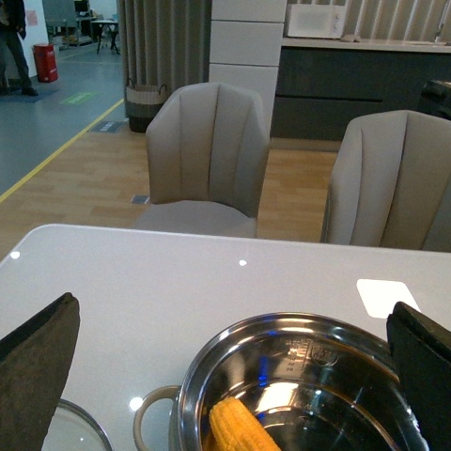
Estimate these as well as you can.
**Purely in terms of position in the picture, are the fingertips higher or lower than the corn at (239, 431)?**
In the picture, the fingertips appear higher than the corn at (239, 431).

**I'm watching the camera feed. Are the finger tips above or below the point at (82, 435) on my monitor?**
In the photo, the finger tips are above the point at (82, 435).

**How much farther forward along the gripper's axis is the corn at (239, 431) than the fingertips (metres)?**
About 0.120 metres along the axis.

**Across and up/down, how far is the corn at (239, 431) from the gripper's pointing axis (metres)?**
Go 0.028 metres to the right and 0.250 metres down.

